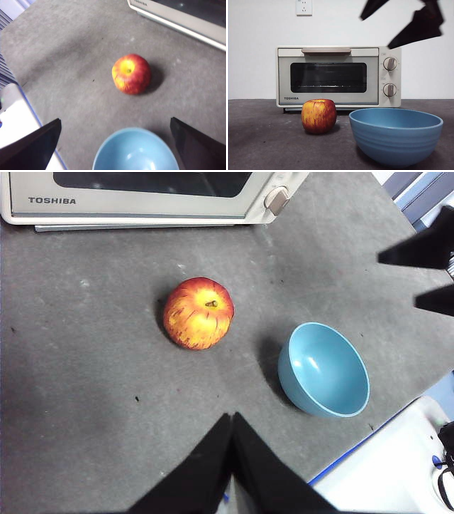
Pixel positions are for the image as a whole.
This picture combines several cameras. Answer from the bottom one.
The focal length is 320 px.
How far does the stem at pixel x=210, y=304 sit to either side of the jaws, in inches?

left 0.9 in

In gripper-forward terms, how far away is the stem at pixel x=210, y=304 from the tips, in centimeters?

about 22.4 cm

